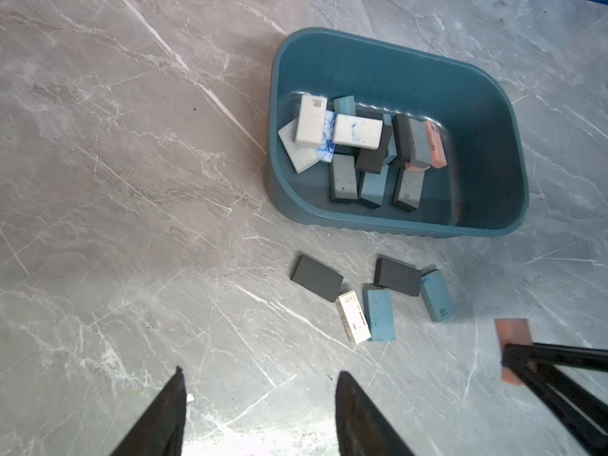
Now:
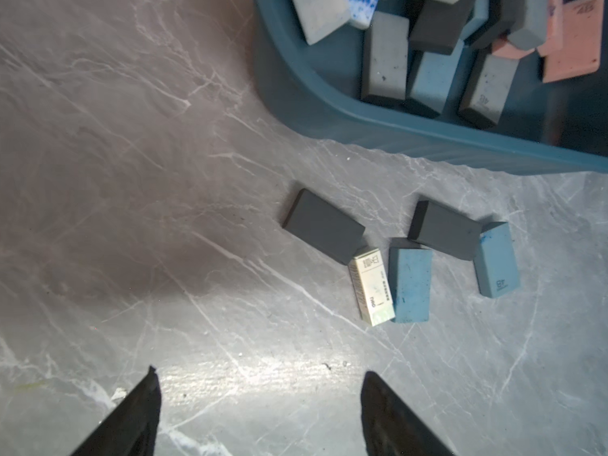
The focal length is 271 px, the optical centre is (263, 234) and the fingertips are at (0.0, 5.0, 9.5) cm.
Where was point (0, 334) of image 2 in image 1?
[118, 355]
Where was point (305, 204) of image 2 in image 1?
[303, 264]
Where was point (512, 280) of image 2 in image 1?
[450, 309]
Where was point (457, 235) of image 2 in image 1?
[405, 279]
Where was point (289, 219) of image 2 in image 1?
[294, 274]
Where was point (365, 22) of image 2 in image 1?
[328, 160]
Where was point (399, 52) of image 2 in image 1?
[350, 173]
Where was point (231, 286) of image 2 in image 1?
[260, 320]
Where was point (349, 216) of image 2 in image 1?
[332, 270]
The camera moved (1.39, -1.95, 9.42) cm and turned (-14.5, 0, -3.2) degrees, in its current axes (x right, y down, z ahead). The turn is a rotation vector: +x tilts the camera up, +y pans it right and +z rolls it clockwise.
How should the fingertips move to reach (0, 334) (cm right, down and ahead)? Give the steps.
Same point in image 1: (118, 355)
Lens distortion: small
With the camera's turn undone = (118, 355) rotated by (14.5, 0, 3.2) degrees = (124, 272)
Parallax in x = 124 − 0 = 124 px
Pixels from centre = 124 − 263 = -139 px
Depth = (focal length × move right − pixels from centre × move ahead) ÷ parallax = (271 × 1.39 − (-139) × 9.42) ÷ 124 = (376.69 − (-1309.38)) ÷ 124 = 1686.07 ÷ 124 = 13.6 cm
Right of the camera ≈ -13.2 cm
Down from the camera ≈ 4.7 cm
From the fingertips = (right, down, depth) − fingertips = (-13.2, 4.7, 13.6) − (0.0, 5.0, 9.5) = (-13.2, -0.3, 4.1) cm
Would closing now pinch that exact spot? no
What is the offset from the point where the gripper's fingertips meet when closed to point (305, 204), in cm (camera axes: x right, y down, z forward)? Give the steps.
Same point in image 1: (303, 264)
Lens distortion: small
With the camera's turn undone = (303, 264) rotated by (14.5, 0, 3.2) degrees = (303, 197)
Parallax in y = 197 − 204 = -7 px, too small to triangulate
Depth by eye ≈ 15.4 cm
Right of the camera = (x − centre x) × depth ÷ focal length = (305 − 263) × 15.4 ÷ 271 = 2.4 cm
Down from the camera = (y − centre y) × depth ÷ focal length = (204 − 234) × 15.4 ÷ 271 = -1.7 cm
From the fingertips = (right, down, depth) − fingertips = (2.4, -1.7, 15.4) − (0.0, 5.0, 9.5) = (2.4, -6.7, 5.9) cm
Would closing now pinch that exact spot? no
